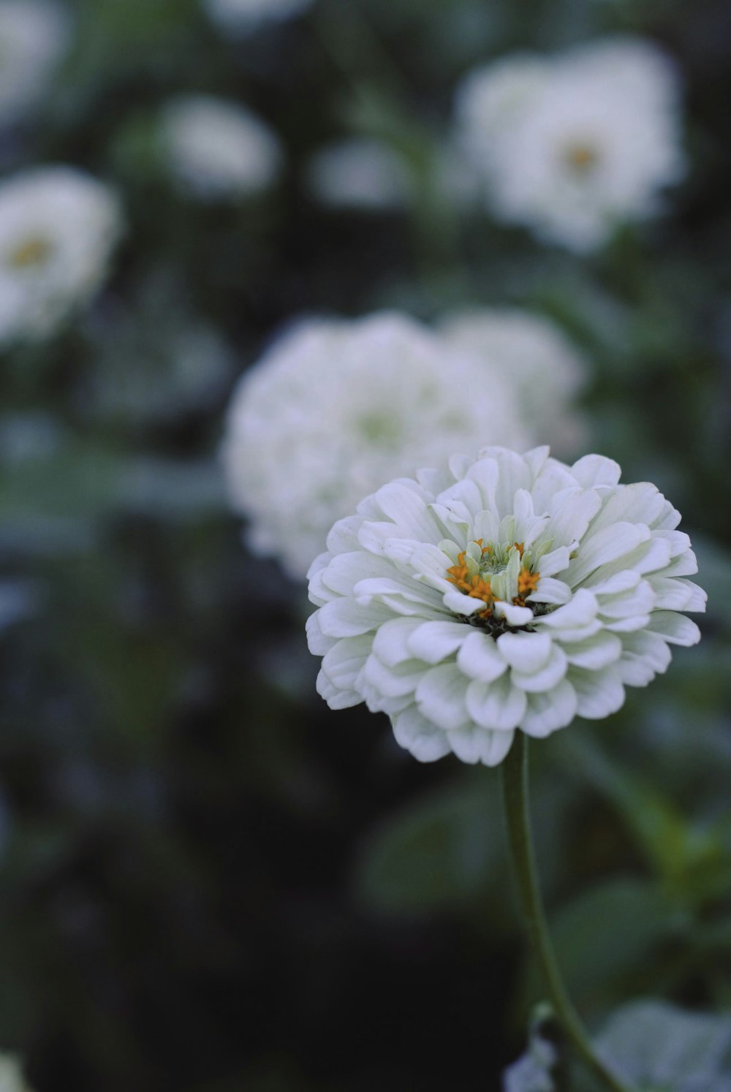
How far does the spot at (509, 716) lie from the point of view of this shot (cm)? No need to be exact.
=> It's roughly 29 cm from the lens.
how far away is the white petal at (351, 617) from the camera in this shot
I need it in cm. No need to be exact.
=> The camera is 31 cm from the white petal at (351, 617).
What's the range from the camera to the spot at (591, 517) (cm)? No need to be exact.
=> Around 32 cm.
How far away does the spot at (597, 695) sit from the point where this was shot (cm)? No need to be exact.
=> Close to 30 cm.
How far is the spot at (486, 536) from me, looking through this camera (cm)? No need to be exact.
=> About 33 cm from the camera.
